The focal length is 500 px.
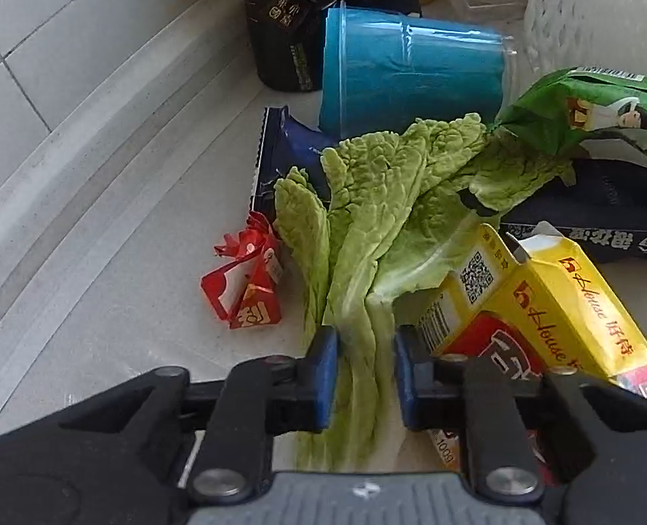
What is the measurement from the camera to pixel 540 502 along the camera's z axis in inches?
2.23

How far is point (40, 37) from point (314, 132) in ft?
0.456

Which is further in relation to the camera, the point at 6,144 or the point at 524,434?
the point at 6,144

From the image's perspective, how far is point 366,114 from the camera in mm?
201

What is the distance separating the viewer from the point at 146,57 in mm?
236

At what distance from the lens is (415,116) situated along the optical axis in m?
0.203

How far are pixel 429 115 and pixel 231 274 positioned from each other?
0.107 m

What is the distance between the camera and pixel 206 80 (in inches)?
10.62

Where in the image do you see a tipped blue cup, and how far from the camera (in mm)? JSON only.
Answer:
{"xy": [408, 70], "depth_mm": 194}

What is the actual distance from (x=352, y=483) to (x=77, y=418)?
4.9 cm

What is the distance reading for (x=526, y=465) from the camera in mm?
62

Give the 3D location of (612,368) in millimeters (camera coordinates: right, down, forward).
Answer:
(65, 26, 97)

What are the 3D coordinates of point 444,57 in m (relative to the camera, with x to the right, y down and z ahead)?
(0.051, -0.088, 0.194)

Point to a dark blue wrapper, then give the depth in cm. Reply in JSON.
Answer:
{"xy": [635, 216], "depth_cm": 16.3}

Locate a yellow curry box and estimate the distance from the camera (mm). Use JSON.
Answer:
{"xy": [548, 310], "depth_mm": 115}

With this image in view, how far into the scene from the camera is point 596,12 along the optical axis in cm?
15.4

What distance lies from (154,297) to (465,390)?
0.570ft

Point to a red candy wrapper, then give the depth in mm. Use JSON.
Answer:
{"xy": [245, 283], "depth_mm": 192}

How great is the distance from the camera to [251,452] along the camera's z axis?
69mm

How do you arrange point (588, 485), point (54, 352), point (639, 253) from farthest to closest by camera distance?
point (54, 352)
point (639, 253)
point (588, 485)

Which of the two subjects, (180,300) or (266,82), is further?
(266,82)
